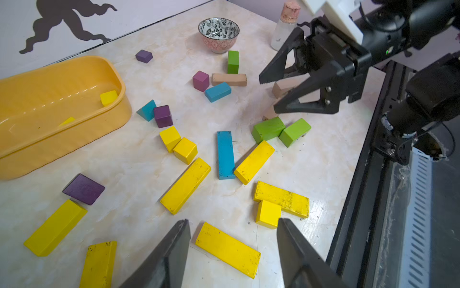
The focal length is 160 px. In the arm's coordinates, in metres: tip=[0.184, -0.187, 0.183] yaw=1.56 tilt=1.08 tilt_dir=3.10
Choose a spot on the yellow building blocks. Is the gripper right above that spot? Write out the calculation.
Yellow building blocks: at (228, 249)
Going straight down, the gripper lands at: (225, 245)
Offset right in the picture ≈ 0.005 m
Offset up in the picture ≈ -0.004 m
Picture right, in the arm's axes = (cos(yaw), sin(yaw)) = (cos(1.56), sin(1.56)) = (0.011, 1.000)
Picture up, in the arm's axes = (-sin(yaw), cos(yaw)) = (-1.000, 0.011)
Move = offset right × picture right + offset up × picture up = 0.005 × (0.011, 1.000) + (-0.004) × (-1.000, 0.011) = (0.004, 0.005) m
New position = tip + move = (0.184, -0.187) + (0.004, 0.005) = (0.188, -0.182) m
Length of the move = √(0.004² + 0.005²) = 0.006 m
Lined up (within 0.02 m)? 0.006 < 0.02, so yes
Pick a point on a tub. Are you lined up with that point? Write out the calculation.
Tub: at (61, 139)
Going straight down, the gripper lands at: (225, 245)
Offset right in the picture ≈ -0.264 m
Offset up in the picture ≈ 0.132 m
Picture right, in the arm's axes = (cos(yaw), sin(yaw)) = (cos(1.56), sin(1.56)) = (0.011, 1.000)
Picture up, in the arm's axes = (-sin(yaw), cos(yaw)) = (-1.000, 0.011)
Move = offset right × picture right + offset up × picture up = -0.264 × (0.011, 1.000) + 0.132 × (-1.000, 0.011) = (-0.135, -0.263) m
New position = tip + move = (0.184, -0.187) + (-0.135, -0.263) = (0.049, -0.450) m
Length of the move = √((-0.135)² + (-0.263)²) = 0.296 m
Lined up (within 0.02 m)? 0.296 ≥ 0.02, so no
